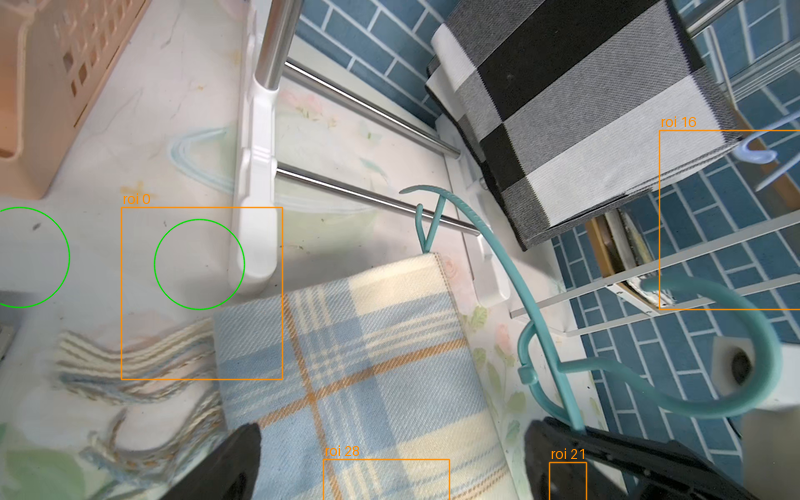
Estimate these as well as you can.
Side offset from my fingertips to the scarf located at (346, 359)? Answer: 3.3 centimetres to the left
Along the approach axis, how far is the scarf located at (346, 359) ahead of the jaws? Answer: 9.4 centimetres
